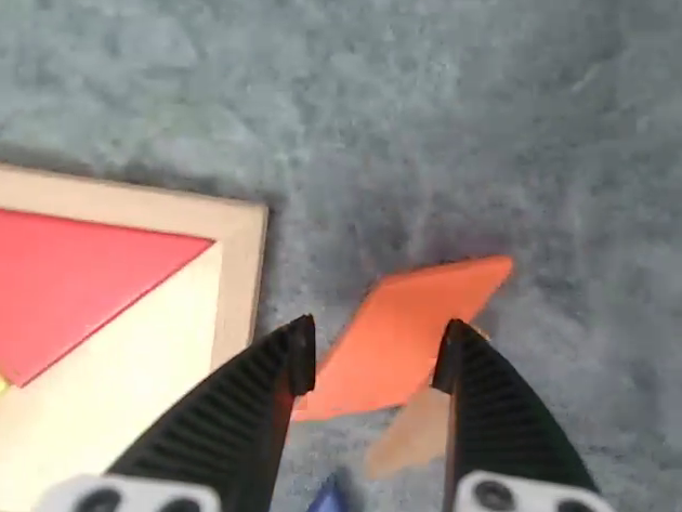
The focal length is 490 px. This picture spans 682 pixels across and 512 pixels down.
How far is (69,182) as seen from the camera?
4.76 inches

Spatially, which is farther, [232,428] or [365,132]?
[365,132]

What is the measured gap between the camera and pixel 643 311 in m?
0.136

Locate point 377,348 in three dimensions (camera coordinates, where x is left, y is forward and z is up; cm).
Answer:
(-1.0, 13.5, -2.5)

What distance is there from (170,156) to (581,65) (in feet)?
0.345

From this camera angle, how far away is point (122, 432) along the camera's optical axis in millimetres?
148

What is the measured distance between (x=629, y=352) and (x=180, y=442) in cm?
12.1

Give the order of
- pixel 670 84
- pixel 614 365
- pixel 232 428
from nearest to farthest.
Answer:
pixel 232 428
pixel 670 84
pixel 614 365

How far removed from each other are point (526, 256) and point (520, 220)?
1.0cm

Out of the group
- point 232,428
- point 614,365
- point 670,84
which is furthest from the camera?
point 614,365

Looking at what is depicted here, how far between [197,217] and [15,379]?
7.0 centimetres

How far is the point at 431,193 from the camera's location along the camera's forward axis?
12.9 centimetres

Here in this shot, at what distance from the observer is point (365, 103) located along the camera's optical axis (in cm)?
12.3

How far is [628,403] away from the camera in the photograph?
0.144 m

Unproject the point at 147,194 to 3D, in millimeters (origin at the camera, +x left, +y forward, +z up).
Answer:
(48, 121, 15)

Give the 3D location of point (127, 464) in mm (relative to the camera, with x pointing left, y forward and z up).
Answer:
(34, 80, -34)

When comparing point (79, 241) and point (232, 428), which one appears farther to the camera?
point (79, 241)

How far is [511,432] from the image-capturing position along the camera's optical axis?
8.9cm

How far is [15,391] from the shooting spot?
0.473 ft

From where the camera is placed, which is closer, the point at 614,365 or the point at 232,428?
the point at 232,428

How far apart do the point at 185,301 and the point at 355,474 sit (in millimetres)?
75

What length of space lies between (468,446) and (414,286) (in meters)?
0.050

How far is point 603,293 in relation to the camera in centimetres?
13.5
